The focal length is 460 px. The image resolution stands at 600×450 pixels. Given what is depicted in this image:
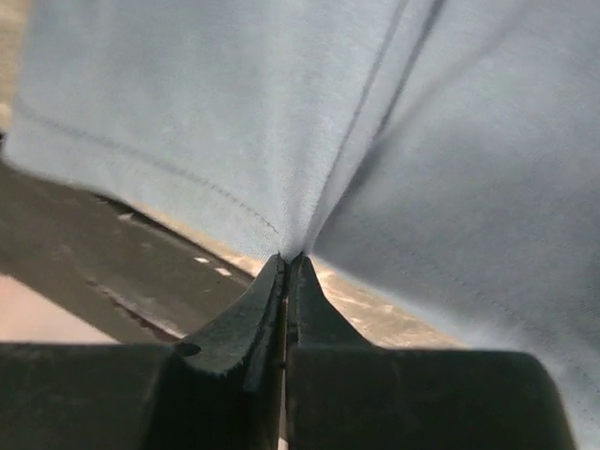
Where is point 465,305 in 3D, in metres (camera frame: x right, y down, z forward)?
(0.053, 0.026, 0.146)

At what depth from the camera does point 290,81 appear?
0.125 metres

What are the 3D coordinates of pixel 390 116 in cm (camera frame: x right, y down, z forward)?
(2.4, -2.9, 12.1)

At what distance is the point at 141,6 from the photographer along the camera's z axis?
0.133 meters

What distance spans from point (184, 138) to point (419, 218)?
8.4cm

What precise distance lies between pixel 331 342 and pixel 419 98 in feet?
0.225

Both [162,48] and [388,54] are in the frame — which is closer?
[388,54]

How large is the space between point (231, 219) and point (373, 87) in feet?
0.250

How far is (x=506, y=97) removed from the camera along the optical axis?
0.345 feet

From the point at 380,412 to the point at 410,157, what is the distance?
4.06 inches

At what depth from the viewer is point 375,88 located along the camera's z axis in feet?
0.381

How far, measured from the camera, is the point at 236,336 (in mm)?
83

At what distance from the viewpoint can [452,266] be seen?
141 millimetres

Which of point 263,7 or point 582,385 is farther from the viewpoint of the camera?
point 582,385

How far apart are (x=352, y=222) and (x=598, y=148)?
0.070 meters

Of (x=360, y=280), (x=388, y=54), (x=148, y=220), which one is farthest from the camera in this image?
(x=148, y=220)

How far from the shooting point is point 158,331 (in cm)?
25.5

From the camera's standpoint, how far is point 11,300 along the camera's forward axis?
325 mm

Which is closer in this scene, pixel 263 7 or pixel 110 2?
pixel 263 7

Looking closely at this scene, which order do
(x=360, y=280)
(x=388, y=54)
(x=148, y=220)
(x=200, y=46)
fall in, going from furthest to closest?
(x=148, y=220), (x=360, y=280), (x=200, y=46), (x=388, y=54)

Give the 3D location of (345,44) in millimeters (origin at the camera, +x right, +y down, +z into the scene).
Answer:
(12, -45, 112)

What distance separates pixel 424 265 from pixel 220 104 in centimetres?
8.2

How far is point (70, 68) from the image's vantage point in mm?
164
